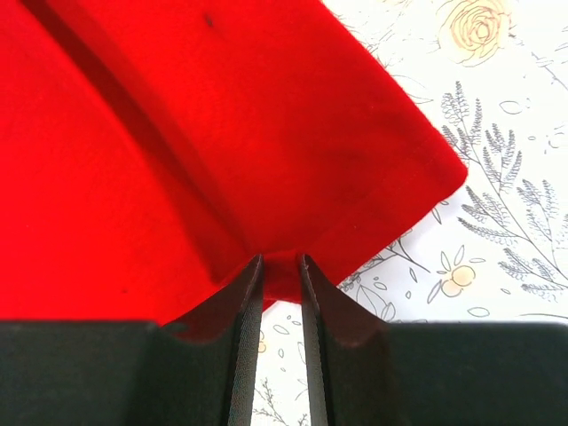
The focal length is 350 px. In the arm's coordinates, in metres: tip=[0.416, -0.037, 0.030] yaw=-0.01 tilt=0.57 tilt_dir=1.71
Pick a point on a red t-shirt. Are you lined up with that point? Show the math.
Red t-shirt: pixel (177, 133)
Going straight down, the gripper lands at: (284, 249)
Error right in the picture: about -0.046 m
Error up in the picture: about 0.053 m
Picture right, in the arm's axes = (cos(yaw), sin(yaw)) = (cos(-0.01), sin(-0.01)) = (1.000, -0.010)
Picture up, in the arm's axes = (-sin(yaw), cos(yaw)) = (0.010, 1.000)
Move = error right * picture right + error up * picture up = -0.046 * (1.000, -0.010) + 0.053 * (0.010, 1.000) = (-0.045, 0.053) m
Goal = tip + move = (0.416, -0.037) + (-0.045, 0.053) = (0.371, 0.016) m
Length of the move = sqrt((-0.045)^2 + 0.053^2) = 0.070 m
Lined up (within 0.02 m)? 0.070 >= 0.02, so no
